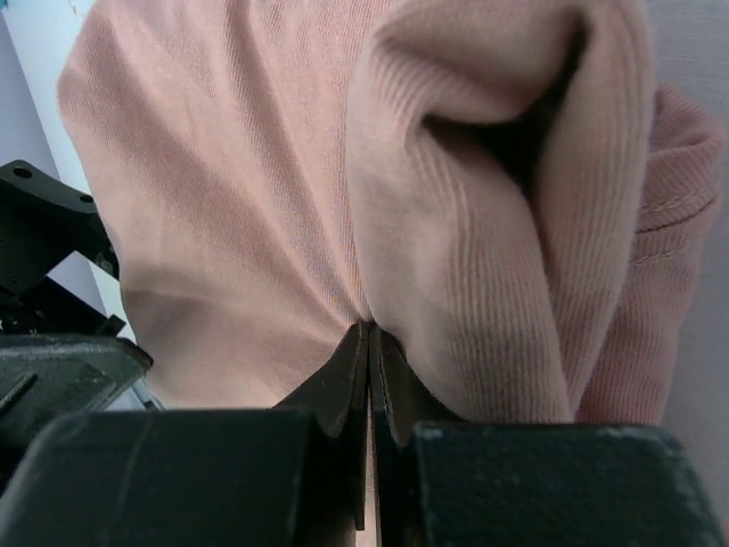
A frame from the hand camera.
For this image, determine the depth of the point at [440, 125]. In cm, please. 7.9 centimeters.
What distance is the point at [98, 357] from the camera at (cm)? 13.8 centimeters.
How far away from the viewer does the point at [406, 160] sit (cm)? 7.8 centimeters.
